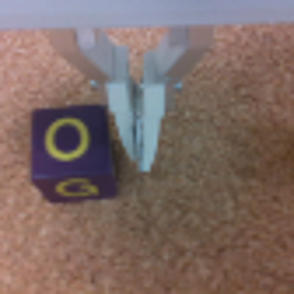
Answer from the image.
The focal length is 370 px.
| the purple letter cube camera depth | 161 millimetres. |
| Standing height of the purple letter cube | 34 millimetres. |
